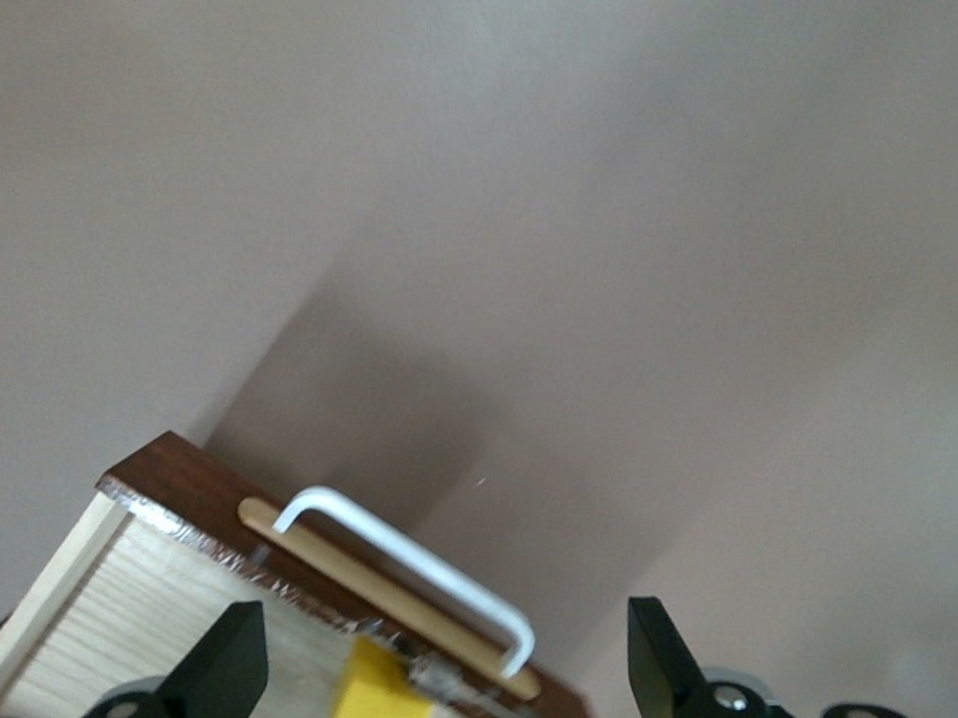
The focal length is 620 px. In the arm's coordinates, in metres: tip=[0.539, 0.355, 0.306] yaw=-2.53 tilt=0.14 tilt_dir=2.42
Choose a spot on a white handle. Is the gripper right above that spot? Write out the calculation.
White handle: at (330, 502)
Where the gripper would land: (454, 359)
Offset right in the picture ≈ -0.068 m
Offset up in the picture ≈ -0.044 m
Picture right, in the arm's axes = (cos(yaw), sin(yaw)) = (cos(-2.53), sin(-2.53)) = (-0.819, -0.574)
Picture up, in the arm's axes = (-sin(yaw), cos(yaw)) = (0.574, -0.819)
Move = offset right × picture right + offset up × picture up = -0.068 × (-0.819, -0.574) + (-0.044) × (0.574, -0.819) = (0.030, 0.075) m
Goal = tip + move = (0.539, 0.355) + (0.030, 0.075) = (0.569, 0.430) m
Distance to move = √(0.030² + 0.075²) = 0.081 m
Lined up (within 0.02 m)? 0.081 ≥ 0.02, so no
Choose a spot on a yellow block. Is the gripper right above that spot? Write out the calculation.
Yellow block: at (379, 717)
Where the gripper would land: (454, 359)
Offset right in the picture ≈ -0.044 m
Offset up in the picture ≈ -0.153 m
Picture right, in the arm's axes = (cos(yaw), sin(yaw)) = (cos(-2.53), sin(-2.53)) = (-0.819, -0.574)
Picture up, in the arm's axes = (-sin(yaw), cos(yaw)) = (0.574, -0.819)
Move = offset right × picture right + offset up × picture up = -0.044 × (-0.819, -0.574) + (-0.153) × (0.574, -0.819) = (-0.052, 0.151) m
Goal = tip + move = (0.539, 0.355) + (-0.052, 0.151) = (0.487, 0.506) m
Distance to move = √((-0.052)² + 0.151²) = 0.160 m
Lined up (within 0.02 m)? 0.160 ≥ 0.02, so no
